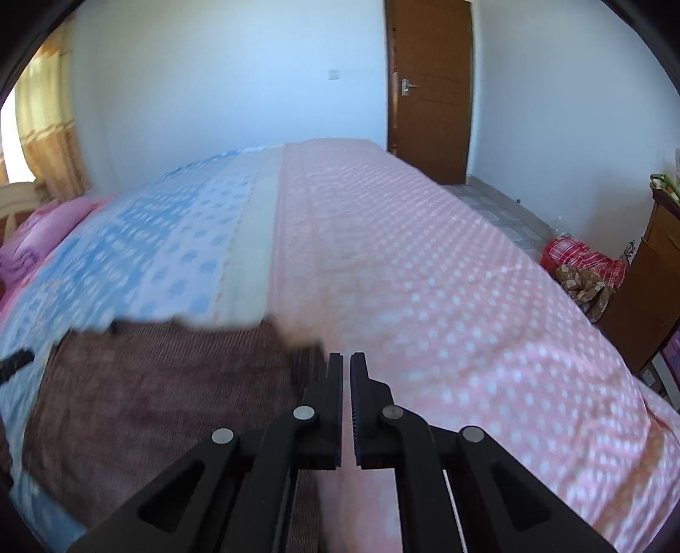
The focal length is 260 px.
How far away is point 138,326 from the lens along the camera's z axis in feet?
0.827

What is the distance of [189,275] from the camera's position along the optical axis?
323 mm

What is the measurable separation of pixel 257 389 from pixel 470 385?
0.170m

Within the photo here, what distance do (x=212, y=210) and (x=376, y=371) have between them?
0.484 m

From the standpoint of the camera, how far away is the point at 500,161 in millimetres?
1784

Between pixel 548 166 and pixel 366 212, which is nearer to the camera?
pixel 366 212

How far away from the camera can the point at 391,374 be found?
0.204 metres

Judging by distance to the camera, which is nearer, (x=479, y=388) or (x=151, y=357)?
(x=479, y=388)

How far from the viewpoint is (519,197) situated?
5.597 feet

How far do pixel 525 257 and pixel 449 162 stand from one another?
89.04 inches

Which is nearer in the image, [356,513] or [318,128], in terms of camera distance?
[356,513]

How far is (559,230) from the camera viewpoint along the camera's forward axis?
1362mm

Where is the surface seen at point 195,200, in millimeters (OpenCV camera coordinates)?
(-372, -232, 556)

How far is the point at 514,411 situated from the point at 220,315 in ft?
0.987

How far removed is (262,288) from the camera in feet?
0.972

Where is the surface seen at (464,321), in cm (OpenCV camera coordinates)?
(12.1, 2.9, 23.9)

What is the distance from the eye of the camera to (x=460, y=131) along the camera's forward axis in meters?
1.916
